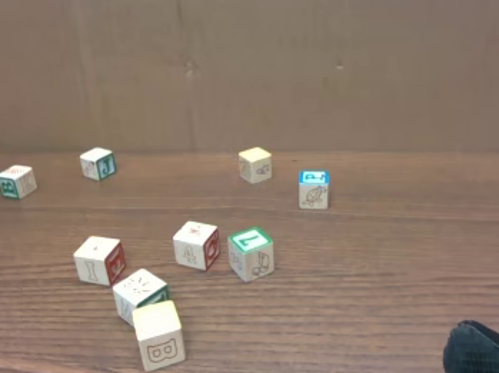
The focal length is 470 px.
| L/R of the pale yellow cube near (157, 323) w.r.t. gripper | Left |
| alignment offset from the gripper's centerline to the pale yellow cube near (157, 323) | 4.6 centimeters left, 15.2 centimeters down |
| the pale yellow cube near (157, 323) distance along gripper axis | 17.1 centimeters |
